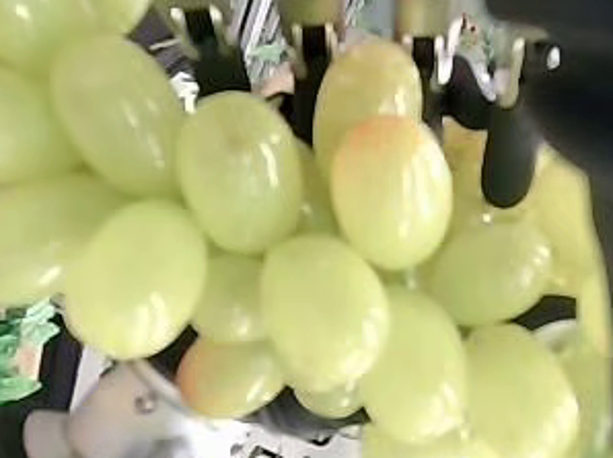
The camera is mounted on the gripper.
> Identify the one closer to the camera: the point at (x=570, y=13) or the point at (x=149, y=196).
point at (x=570, y=13)
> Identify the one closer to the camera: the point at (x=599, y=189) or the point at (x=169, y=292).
point at (x=599, y=189)
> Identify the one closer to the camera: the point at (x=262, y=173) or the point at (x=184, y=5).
point at (x=262, y=173)
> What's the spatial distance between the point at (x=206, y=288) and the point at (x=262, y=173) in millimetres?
29
